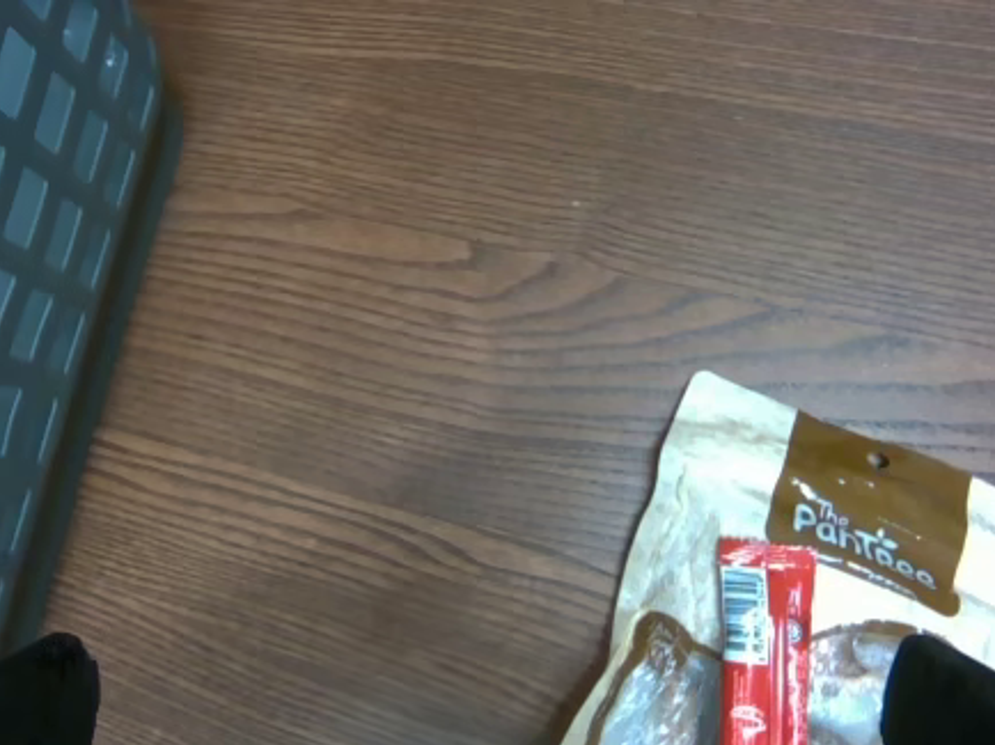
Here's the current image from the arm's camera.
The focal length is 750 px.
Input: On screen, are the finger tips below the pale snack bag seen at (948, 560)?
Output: yes
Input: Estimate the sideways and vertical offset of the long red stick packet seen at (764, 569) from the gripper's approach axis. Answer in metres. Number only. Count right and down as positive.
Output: (0.102, 0.093)
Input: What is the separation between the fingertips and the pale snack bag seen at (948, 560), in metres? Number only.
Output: 0.244
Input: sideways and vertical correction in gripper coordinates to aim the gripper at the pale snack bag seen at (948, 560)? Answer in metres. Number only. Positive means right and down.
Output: (0.171, 0.093)
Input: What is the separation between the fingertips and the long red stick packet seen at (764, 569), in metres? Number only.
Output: 0.198
